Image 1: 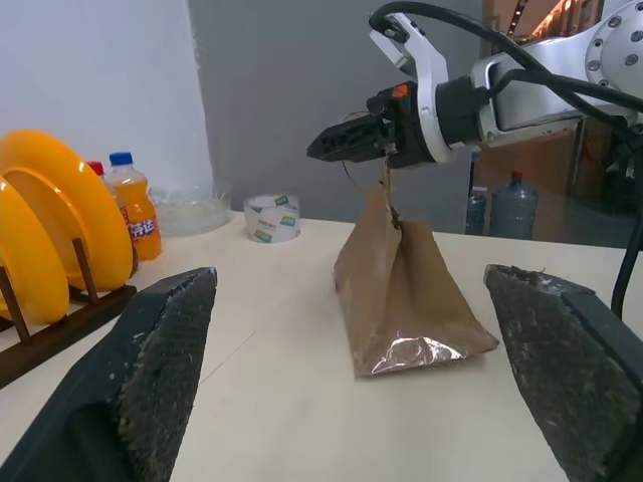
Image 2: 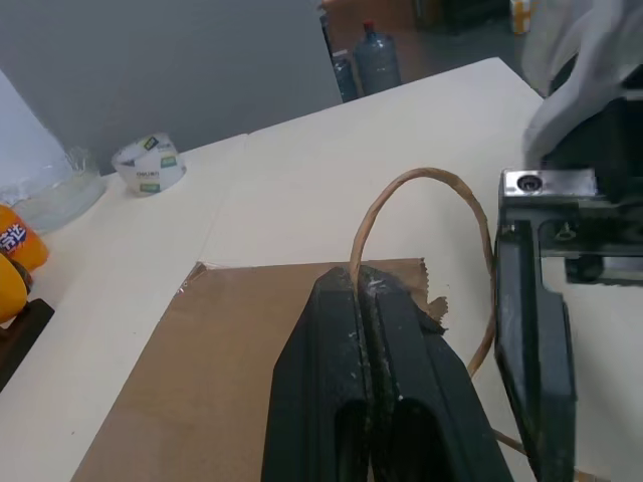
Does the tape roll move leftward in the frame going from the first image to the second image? yes
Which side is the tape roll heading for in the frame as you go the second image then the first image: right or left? right
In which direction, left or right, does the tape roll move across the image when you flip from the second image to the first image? right
